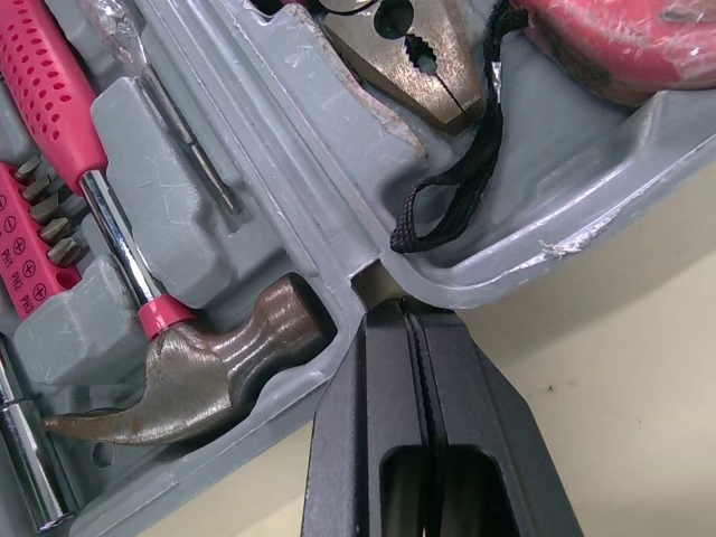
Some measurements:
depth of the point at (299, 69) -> From the viewpoint of this photo, the point at (299, 69) is 10.4 cm away.
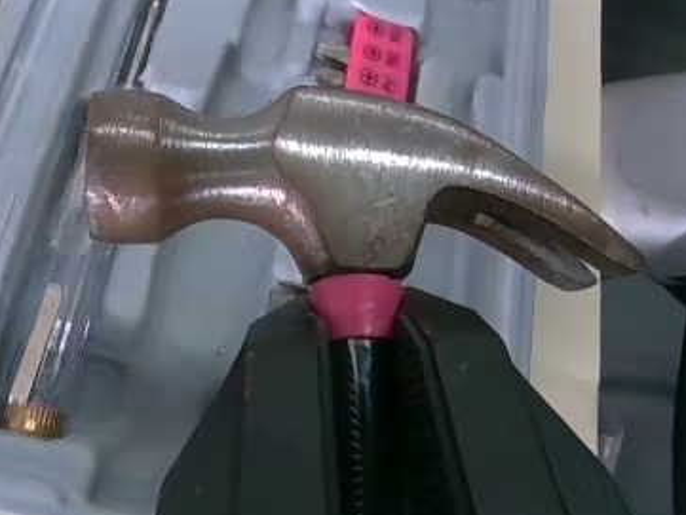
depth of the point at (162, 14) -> From the viewpoint of this photo, the point at (162, 14) is 18.1 cm away.
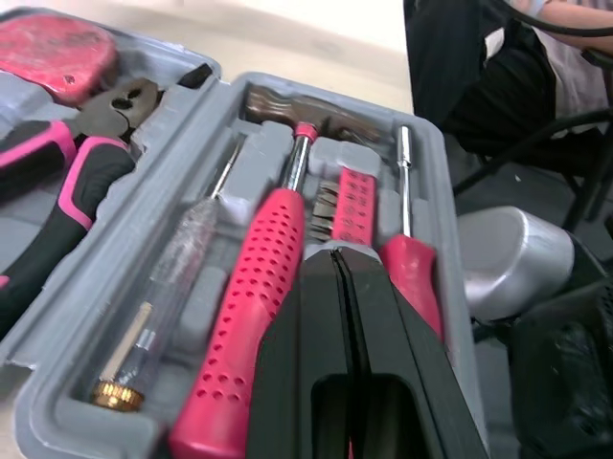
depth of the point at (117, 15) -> From the viewpoint of this photo, the point at (117, 15) is 26.7 cm away.
